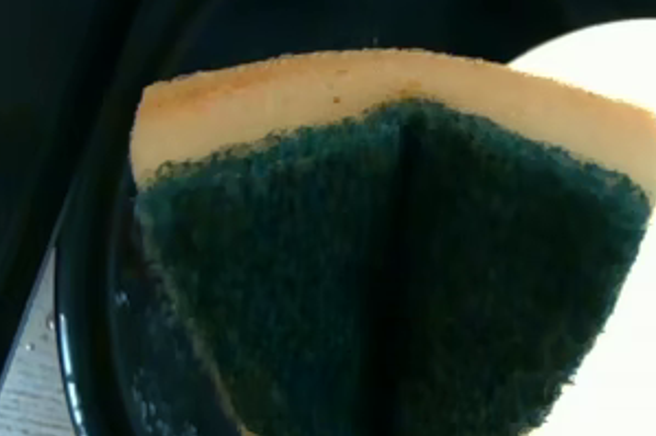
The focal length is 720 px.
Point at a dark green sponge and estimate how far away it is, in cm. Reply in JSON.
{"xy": [393, 250], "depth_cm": 6.7}
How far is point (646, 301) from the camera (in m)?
0.282
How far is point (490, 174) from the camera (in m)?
0.062
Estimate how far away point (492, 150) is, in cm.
6.2
